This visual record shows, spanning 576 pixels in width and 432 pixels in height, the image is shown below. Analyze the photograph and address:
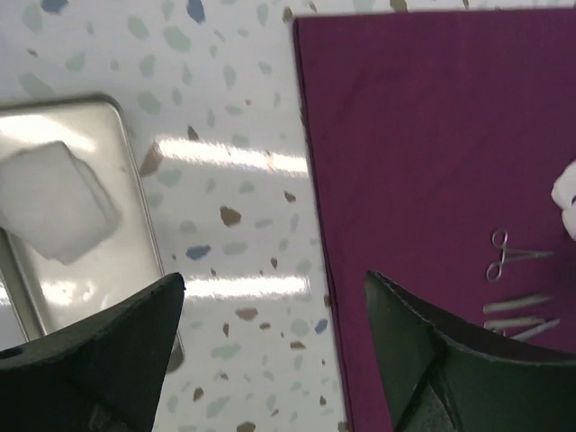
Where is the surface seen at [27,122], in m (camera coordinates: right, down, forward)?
(-0.171, -0.062, 0.223)

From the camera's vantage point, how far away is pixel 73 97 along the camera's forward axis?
231 mm

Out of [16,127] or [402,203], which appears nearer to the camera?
[16,127]

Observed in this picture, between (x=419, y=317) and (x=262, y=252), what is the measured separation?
0.222 metres

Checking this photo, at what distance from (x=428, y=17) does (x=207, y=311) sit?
0.345 m

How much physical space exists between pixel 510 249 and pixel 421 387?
44.2cm

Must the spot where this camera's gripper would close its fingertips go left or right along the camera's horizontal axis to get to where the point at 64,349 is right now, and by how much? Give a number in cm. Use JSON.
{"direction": "left", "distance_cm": 4.1}

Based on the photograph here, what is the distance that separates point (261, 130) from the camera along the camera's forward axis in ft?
0.950

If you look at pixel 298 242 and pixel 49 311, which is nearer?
pixel 49 311

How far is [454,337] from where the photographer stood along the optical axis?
0.261 feet

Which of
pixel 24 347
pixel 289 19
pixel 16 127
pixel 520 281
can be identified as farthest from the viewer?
pixel 520 281

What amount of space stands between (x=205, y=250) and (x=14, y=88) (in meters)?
0.163

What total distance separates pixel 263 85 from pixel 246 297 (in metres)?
0.179

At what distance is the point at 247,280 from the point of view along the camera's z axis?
30.5 centimetres

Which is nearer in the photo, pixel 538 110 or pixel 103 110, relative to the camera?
pixel 103 110

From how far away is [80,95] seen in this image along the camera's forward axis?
0.763 feet

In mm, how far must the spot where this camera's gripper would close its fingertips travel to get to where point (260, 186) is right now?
158

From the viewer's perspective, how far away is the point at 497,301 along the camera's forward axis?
458 millimetres

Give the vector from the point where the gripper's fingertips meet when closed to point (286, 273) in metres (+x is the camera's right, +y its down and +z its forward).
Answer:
(0.002, 0.025, 0.172)

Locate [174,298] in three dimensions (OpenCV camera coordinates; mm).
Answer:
(-46, 30, 134)

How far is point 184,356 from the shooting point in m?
0.291

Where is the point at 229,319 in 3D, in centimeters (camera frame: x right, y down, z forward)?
(-5.5, 8.7, 30.3)

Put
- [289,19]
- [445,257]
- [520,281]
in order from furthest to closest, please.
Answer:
[520,281] > [445,257] > [289,19]

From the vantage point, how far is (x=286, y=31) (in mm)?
286

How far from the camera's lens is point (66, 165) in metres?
0.235

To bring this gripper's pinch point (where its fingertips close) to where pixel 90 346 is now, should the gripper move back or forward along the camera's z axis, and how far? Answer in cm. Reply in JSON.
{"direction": "back", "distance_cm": 7.1}

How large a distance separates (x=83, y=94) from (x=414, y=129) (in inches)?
11.37
